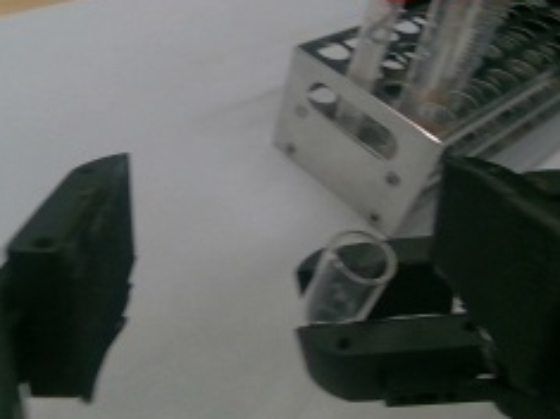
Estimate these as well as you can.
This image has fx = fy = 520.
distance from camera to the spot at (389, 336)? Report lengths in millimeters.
Estimated at 127 mm.

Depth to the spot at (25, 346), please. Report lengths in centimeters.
It's about 7.0 cm away.

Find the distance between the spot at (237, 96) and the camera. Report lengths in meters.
That's 0.378 m.

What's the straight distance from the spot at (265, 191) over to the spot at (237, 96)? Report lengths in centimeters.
Somewhere around 9.9 cm.

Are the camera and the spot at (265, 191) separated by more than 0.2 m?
yes

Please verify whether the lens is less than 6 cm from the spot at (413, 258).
no

